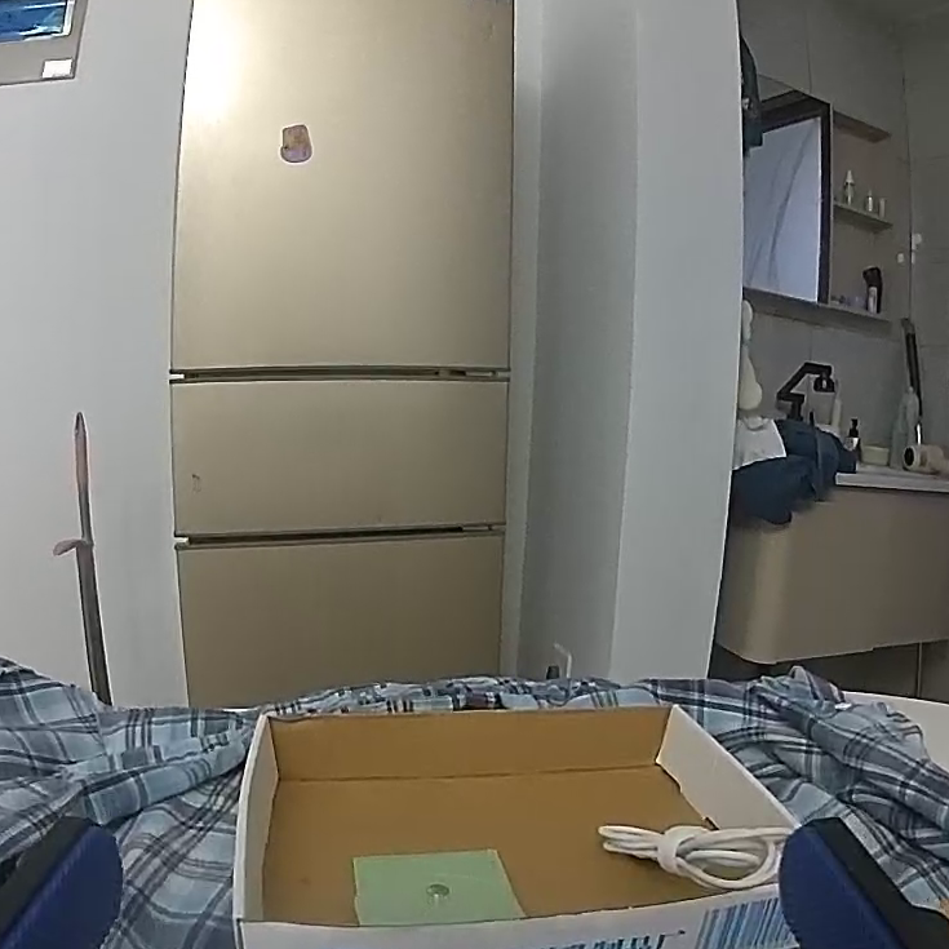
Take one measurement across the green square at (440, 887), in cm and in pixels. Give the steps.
Real span ≈ 7.0 cm
Opposite edges: (353, 893), (511, 884)
Apparent span = √((511 - 353)² + (893 - 884)²) = 158 px
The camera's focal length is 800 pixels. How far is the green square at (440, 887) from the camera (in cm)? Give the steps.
Depth = focal length · real span / apparent span = 800 · 7.0 / 158 = 35.4 cm
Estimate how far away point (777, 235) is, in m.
1.945
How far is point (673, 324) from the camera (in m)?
1.362
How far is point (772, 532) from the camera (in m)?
1.517
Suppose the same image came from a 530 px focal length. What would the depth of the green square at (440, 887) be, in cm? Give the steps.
Depth = focal length · real span / apparent span = 530 · 7.0 / 158 = 23.5 cm
